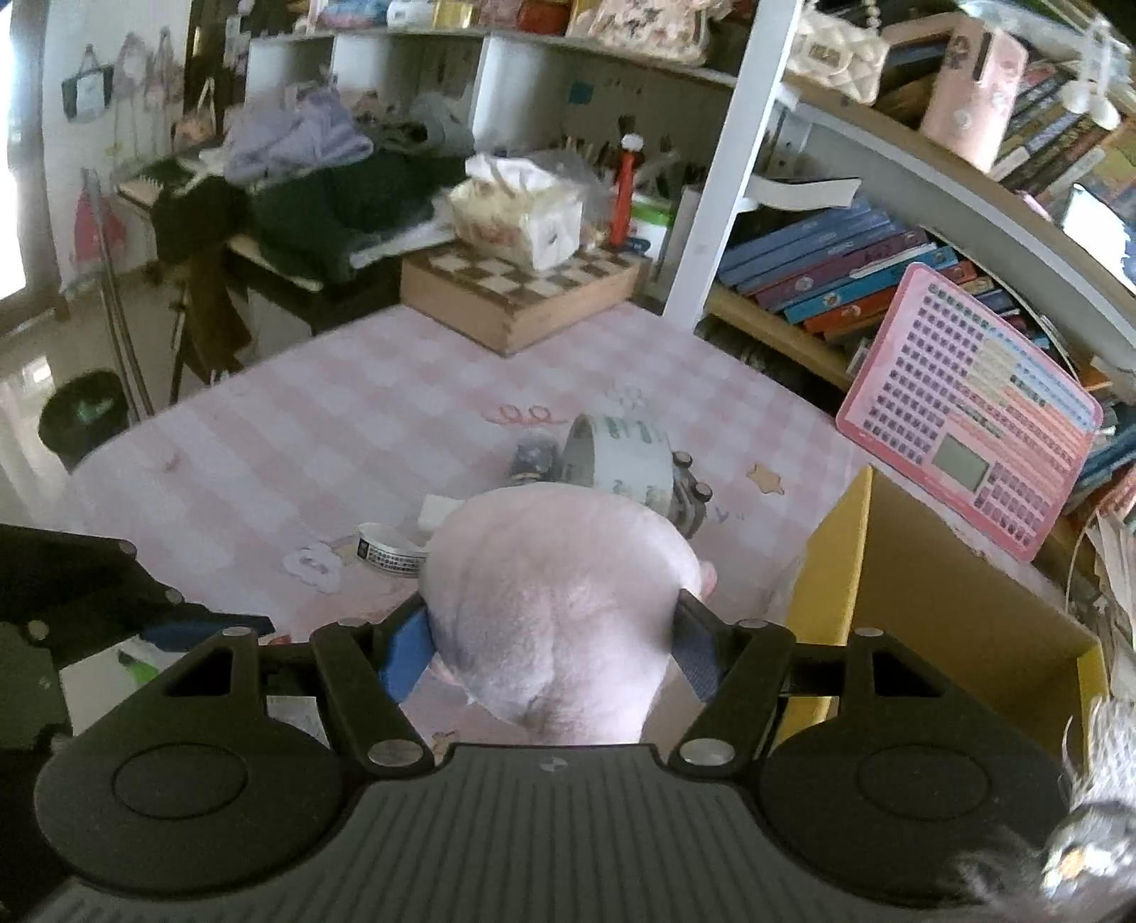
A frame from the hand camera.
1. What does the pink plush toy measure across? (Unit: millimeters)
63 mm.
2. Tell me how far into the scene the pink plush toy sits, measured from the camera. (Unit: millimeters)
108 mm.
